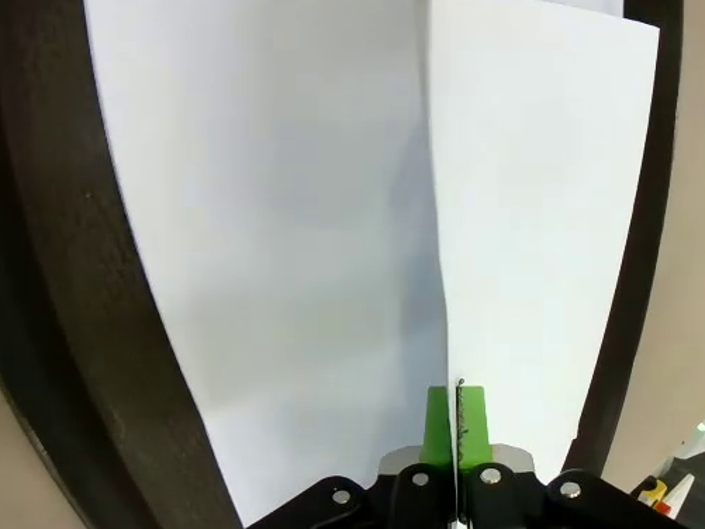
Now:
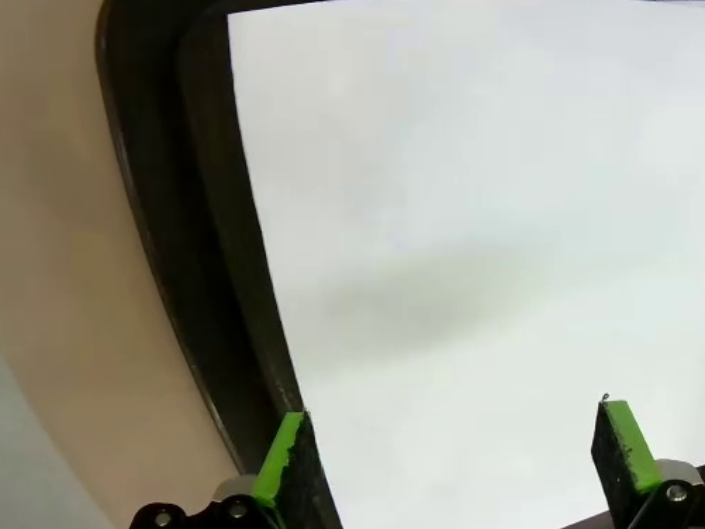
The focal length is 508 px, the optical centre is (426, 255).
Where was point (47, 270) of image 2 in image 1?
out of view
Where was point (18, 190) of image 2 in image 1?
out of view
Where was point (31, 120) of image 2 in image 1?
out of view
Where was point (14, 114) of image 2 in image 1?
out of view
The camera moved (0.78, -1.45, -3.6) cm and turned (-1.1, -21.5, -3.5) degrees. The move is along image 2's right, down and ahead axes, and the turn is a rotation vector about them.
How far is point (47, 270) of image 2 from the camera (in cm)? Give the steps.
In image 1: out of view, so can't triangulate
Estimated depth ≈ 16.3 cm
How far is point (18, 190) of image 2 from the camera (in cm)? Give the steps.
In image 1: out of view, so can't triangulate
Estimated depth ≈ 14.8 cm
